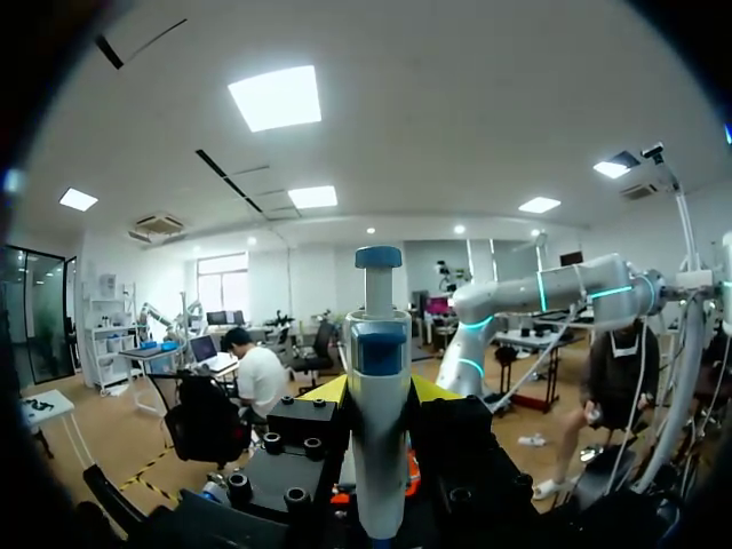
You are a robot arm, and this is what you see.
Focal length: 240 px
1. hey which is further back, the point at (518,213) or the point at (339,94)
point at (518,213)
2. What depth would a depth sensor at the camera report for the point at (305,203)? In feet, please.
10.3
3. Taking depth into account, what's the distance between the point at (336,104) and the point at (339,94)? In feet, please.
0.4
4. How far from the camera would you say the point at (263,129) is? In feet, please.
5.0
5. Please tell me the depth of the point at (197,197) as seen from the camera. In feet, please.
7.5
